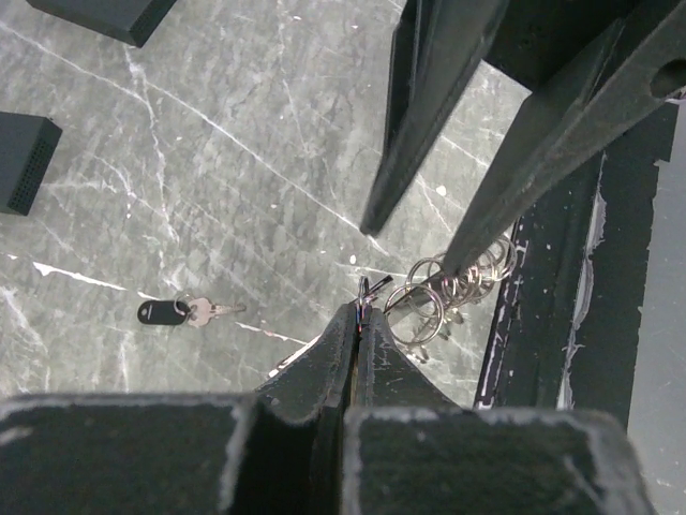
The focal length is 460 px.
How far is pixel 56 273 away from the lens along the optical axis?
1.515 feet

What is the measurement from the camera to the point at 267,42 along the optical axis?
0.52 m

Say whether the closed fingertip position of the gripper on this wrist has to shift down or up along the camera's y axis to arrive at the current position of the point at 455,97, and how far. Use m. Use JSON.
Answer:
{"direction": "up", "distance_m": 0.060}

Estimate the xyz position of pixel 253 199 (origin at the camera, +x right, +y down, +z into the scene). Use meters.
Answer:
(-0.085, -0.057, 0.458)

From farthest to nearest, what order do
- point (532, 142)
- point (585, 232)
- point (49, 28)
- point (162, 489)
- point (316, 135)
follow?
point (49, 28)
point (316, 135)
point (585, 232)
point (532, 142)
point (162, 489)

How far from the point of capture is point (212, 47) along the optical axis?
52.3cm

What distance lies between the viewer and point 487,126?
17.65 inches

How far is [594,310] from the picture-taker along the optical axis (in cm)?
37.7

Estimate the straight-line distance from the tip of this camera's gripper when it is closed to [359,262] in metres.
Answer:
0.28

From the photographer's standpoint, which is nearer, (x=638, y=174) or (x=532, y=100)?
(x=532, y=100)

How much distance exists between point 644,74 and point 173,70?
0.52 meters

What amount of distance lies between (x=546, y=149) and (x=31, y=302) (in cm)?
48.6

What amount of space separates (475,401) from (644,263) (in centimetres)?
19.3

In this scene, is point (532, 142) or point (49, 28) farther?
point (49, 28)

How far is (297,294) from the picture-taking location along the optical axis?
16.63 inches

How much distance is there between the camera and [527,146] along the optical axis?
0.13 metres

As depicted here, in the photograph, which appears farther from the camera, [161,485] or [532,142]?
[532,142]

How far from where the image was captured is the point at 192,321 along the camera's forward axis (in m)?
0.43

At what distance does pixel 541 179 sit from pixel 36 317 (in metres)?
0.48

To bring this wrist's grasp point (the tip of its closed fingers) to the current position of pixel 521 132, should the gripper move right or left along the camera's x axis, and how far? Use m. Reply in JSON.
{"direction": "right", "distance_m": 0.050}

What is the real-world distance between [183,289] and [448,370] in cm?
25.0

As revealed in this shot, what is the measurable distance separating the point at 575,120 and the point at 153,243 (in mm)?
419

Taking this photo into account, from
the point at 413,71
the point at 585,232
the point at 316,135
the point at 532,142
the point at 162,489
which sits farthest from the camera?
the point at 316,135

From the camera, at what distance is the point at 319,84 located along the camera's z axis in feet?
1.61

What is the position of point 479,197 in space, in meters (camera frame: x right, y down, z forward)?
(0.045, -0.020, 0.150)

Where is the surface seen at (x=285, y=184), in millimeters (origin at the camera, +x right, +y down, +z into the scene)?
(-55, -72, 458)

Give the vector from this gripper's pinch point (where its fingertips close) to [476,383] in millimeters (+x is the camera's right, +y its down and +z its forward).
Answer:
(105, 87, 229)
